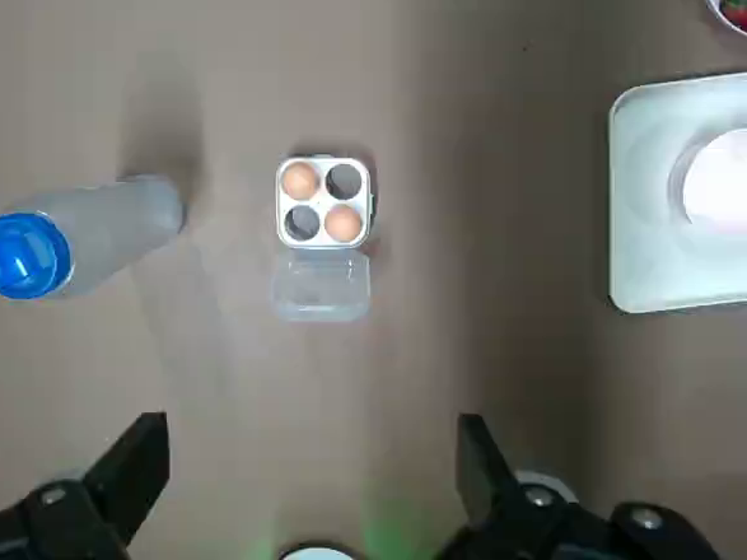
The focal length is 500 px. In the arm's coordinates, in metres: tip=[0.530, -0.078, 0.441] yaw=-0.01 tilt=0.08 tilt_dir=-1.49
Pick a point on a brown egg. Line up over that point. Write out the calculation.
Brown egg: at (344, 223)
Where the gripper would land: (337, 233)
Error right in the image ≈ 0.007 m
Error up in the image ≈ 0.011 m
Image right, in the arm's axes = (cos(yaw), sin(yaw)) = (cos(-0.01), sin(-0.01)) = (1.000, -0.010)
Image up, in the arm's axes = (-sin(yaw), cos(yaw)) = (0.010, 1.000)
Move = error right × image right + error up × image up = 0.007 × (1.000, -0.010) + 0.011 × (0.010, 1.000) = (0.007, 0.011) m
Goal = tip + move = (0.530, -0.078) + (0.007, 0.011) = (0.537, -0.067) m
Length of the move = √(0.007² + 0.011²) = 0.013 m
Lined up before the move (within 0.02 m)? 0.013 < 0.02, so yes
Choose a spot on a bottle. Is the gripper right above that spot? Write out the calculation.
Bottle: at (57, 242)
Where the gripper would land: (337, 233)
Error right in the image ≈ -0.202 m
Error up in the image ≈ 0.023 m
Image right, in the arm's axes = (cos(yaw), sin(yaw)) = (cos(-0.01), sin(-0.01)) = (1.000, -0.010)
Image up, in the arm's axes = (-sin(yaw), cos(yaw)) = (0.010, 1.000)
Move = error right × image right + error up × image up = -0.202 × (1.000, -0.010) + 0.023 × (0.010, 1.000) = (-0.202, 0.025) m
Goal = tip + move = (0.530, -0.078) + (-0.202, 0.025) = (0.328, -0.053) m
Length of the move = √((-0.202)² + 0.025²) = 0.204 m
Lined up (within 0.02 m)? 0.204 ≥ 0.02, so no
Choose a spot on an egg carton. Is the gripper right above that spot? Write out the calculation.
Egg carton: at (302, 217)
Where the gripper would land: (337, 233)
Error right in the image ≈ -0.041 m
Error up in the image ≈ 0.017 m
Image right, in the arm's axes = (cos(yaw), sin(yaw)) = (cos(-0.01), sin(-0.01)) = (1.000, -0.010)
Image up, in the arm's axes = (-sin(yaw), cos(yaw)) = (0.010, 1.000)
Move = error right × image right + error up × image up = -0.041 × (1.000, -0.010) + 0.017 × (0.010, 1.000) = (-0.041, 0.017) m
Goal = tip + move = (0.530, -0.078) + (-0.041, 0.017) = (0.489, -0.061) m
Length of the move = √((-0.041)² + 0.017²) = 0.044 m
Lined up (within 0.02 m)? 0.044 ≥ 0.02, so no
